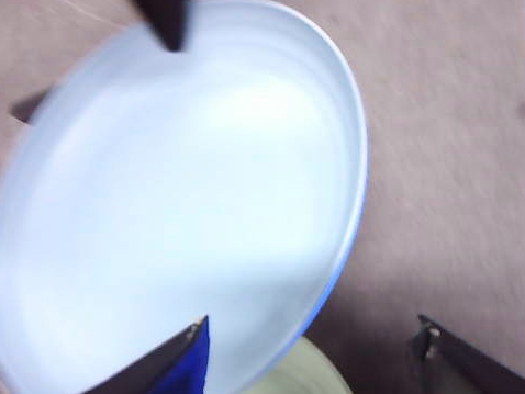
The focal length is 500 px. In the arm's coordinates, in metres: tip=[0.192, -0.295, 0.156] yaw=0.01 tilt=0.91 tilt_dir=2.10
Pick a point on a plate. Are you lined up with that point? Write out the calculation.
Plate: at (183, 186)
Spot straight below the gripper: (473, 383)
Error right in the image ≈ -0.105 m
Error up in the image ≈ 0.096 m
Image right, in the arm's axes = (cos(yaw), sin(yaw)) = (cos(0.01), sin(0.01)) = (1.000, 0.010)
Image up, in the arm's axes = (-sin(yaw), cos(yaw)) = (-0.010, 1.000)
Move = error right · image right + error up · image up = -0.105 · (1.000, 0.010) + 0.096 · (-0.010, 1.000) = (-0.106, 0.095) m
Target = tip + move = (0.192, -0.295) + (-0.106, 0.095) = (0.086, -0.200) m
Distance to move = √((-0.106)² + 0.095²) = 0.142 m
Lined up (within 0.02 m)? 0.142 ≥ 0.02, so no
